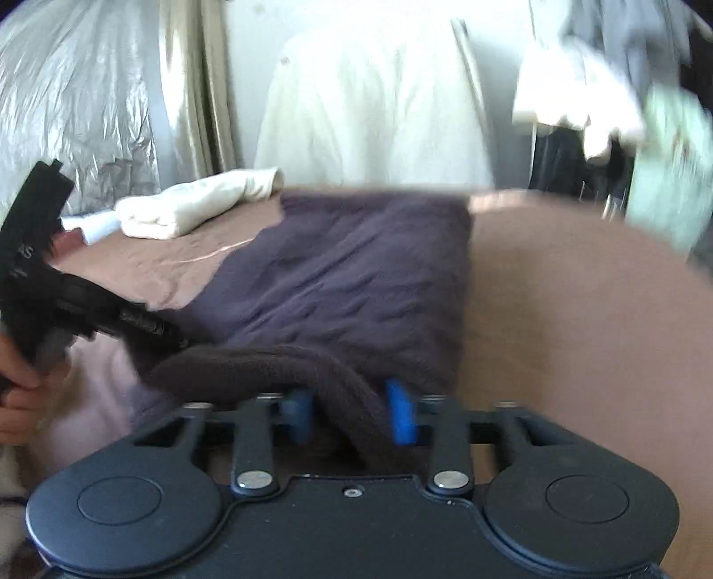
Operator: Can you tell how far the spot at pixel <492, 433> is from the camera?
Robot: Its depth is about 0.081 metres.
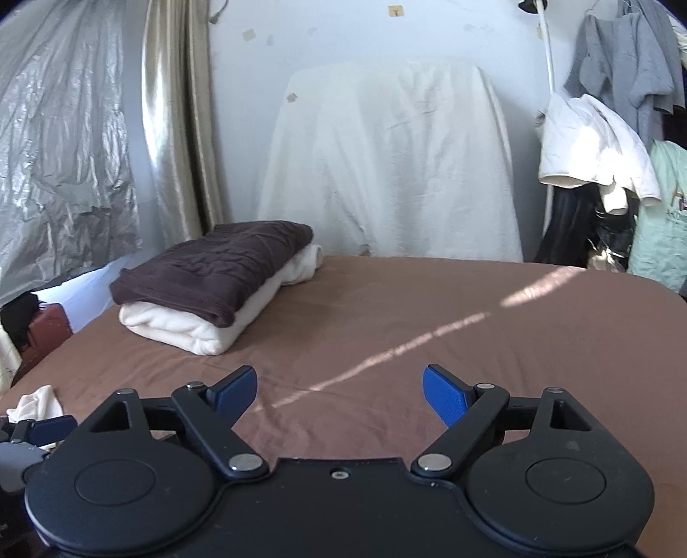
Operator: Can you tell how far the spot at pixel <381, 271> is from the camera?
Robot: Its depth is about 0.629 metres.
